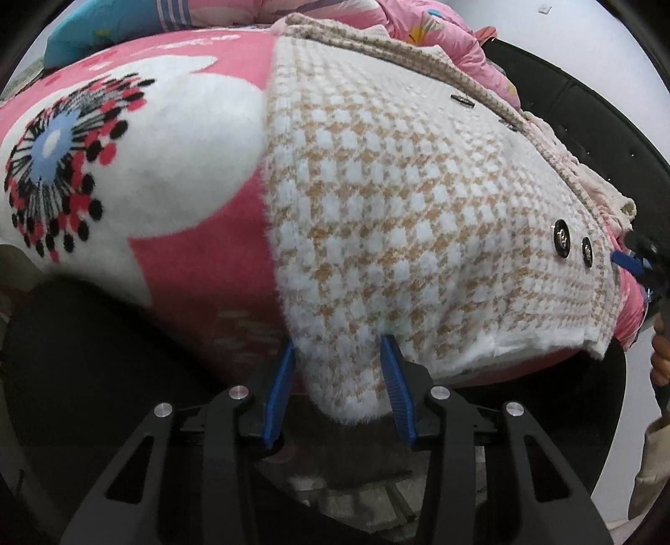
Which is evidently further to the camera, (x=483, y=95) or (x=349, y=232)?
(x=483, y=95)

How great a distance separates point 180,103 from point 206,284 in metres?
0.085

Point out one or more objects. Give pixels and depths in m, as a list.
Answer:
- bed (201, 302): 0.111 m

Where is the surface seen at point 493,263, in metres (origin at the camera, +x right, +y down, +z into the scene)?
(0.084, -0.010, 0.119)

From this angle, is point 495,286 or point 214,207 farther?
point 495,286

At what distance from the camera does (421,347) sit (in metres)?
0.116

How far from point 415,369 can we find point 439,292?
37 mm

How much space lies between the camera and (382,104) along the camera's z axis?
4.06 inches

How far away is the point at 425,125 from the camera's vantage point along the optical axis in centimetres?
11.1

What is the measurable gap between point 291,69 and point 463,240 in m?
0.130

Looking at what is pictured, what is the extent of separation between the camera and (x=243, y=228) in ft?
0.315

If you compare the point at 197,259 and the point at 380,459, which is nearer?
the point at 197,259

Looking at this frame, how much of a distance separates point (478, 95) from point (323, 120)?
346 millimetres

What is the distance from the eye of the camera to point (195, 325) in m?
0.125

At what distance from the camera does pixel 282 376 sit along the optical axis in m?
0.091

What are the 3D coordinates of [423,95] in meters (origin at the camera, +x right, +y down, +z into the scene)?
(0.069, -0.147, 0.154)

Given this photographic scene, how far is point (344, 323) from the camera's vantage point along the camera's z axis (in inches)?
4.00

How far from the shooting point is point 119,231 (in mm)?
83
